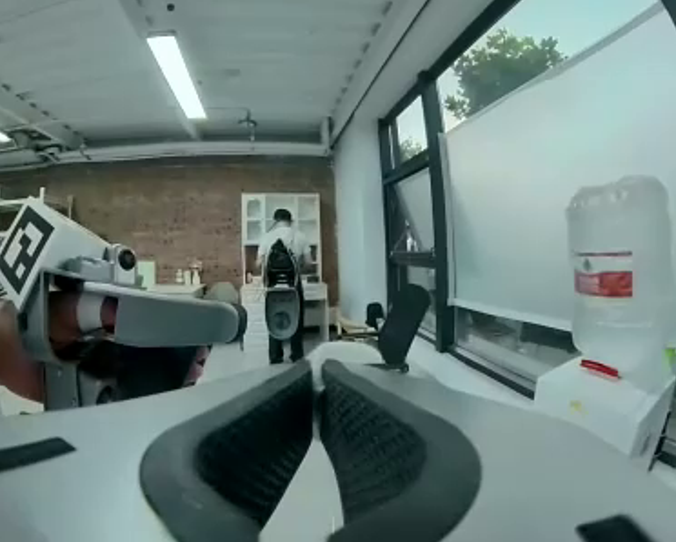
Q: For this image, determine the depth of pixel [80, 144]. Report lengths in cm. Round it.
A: 259 centimeters.
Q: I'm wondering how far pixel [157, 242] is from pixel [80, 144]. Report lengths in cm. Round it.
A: 184 centimeters.
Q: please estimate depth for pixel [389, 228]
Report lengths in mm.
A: 2828 millimeters.
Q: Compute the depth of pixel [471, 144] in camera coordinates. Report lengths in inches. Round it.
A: 63 inches.
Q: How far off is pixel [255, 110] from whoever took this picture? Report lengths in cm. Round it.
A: 276 centimeters.
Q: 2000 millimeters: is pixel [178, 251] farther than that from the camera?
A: Yes.
